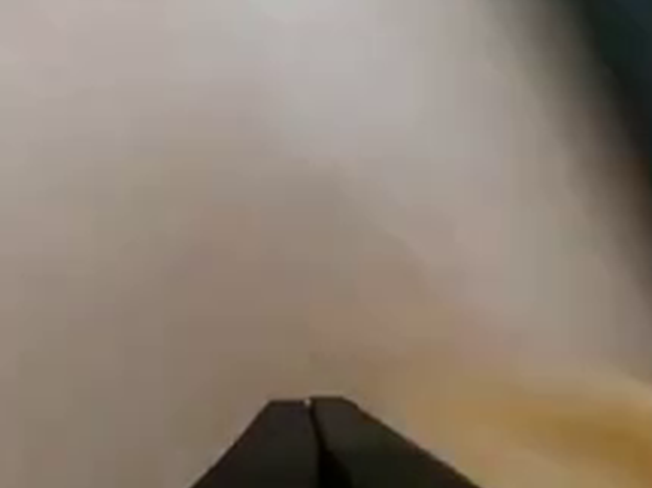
**Question:** What's the range from the camera to the surface at 43,46, in cm? Answer in JSON.
**Answer:** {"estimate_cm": 18.2}

**Question:** Is the surface at 310,368 less than 30 cm from the camera? Answer in JSON.
**Answer:** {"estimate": true}

**Question:** In three-dimensional space, how far apart are the surface at 465,444 and the surface at 47,380, in cm? Answer in JSON.
**Answer:** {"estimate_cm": 8.3}

